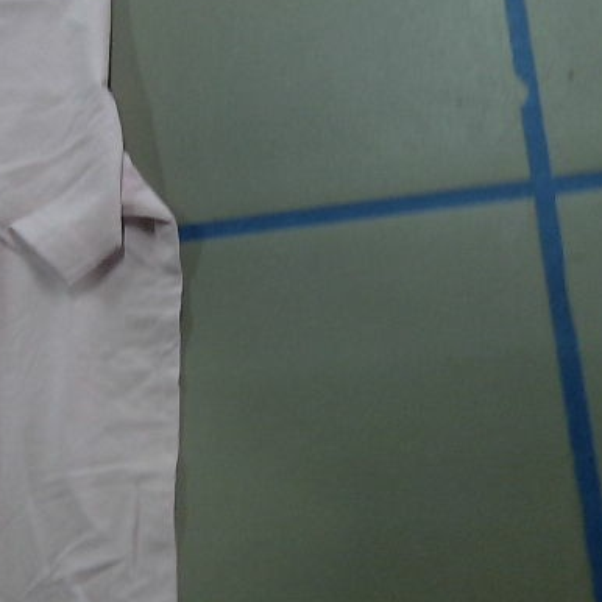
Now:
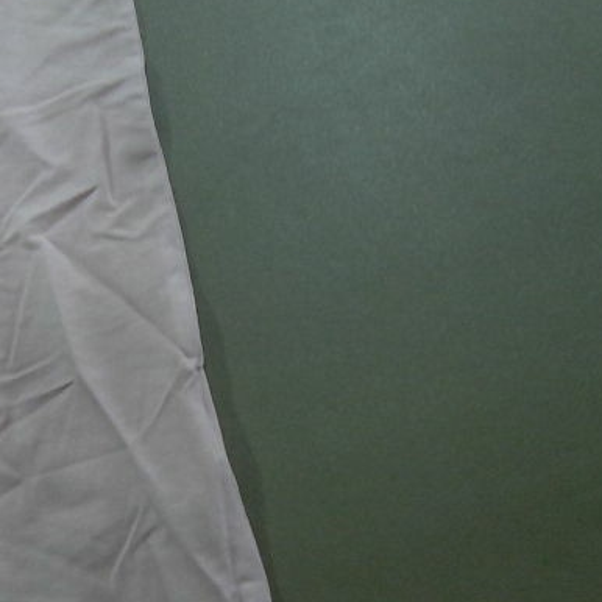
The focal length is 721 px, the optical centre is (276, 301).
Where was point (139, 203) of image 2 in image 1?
[152, 584]
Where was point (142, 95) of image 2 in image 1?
[169, 494]
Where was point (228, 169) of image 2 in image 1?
[219, 578]
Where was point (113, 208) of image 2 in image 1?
[132, 581]
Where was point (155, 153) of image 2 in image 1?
[169, 545]
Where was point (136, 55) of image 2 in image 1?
[171, 452]
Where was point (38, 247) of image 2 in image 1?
[75, 597]
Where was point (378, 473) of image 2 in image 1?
out of view
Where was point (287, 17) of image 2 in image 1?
[291, 458]
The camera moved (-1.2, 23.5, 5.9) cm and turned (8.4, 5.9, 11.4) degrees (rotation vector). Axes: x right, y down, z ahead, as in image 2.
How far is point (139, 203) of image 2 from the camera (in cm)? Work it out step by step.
Same point in image 1: (152, 584)
Lens distortion: small
Corrected for the turn = (152, 584) rotated by (-8.4, -5.9, -11.4) degrees = (138, 751)
Disparity in y = 751 - 203 = 548 px
Pixels from centre = 751 - 301 = 450 px
Depth = (focal length * move down - pixels from centre * move ahead) / disparity = (721 * 23.5 - 450 * 5.9) / 548 = (16943.5 - 2655) / 548 = 14288.5 / 548 = 26.1 cm
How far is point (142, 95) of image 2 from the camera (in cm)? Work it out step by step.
Same point in image 1: (169, 494)
Lens distortion: small
Corrected for the turn = (169, 494) rotated by (-8.4, -5.9, -11.4) degrees = (139, 644)
Disparity in y = 644 - 95 = 549 px
Pixels from centre = 644 - 301 = 343 px
Depth = (focal length * move down - pixels from centre * move ahead) / disparity = (721 * 23.5 - 343 * 5.9) / 549 = (16943.5 - 2023.7) / 549 = 14919.8 / 549 = 27.2 cm
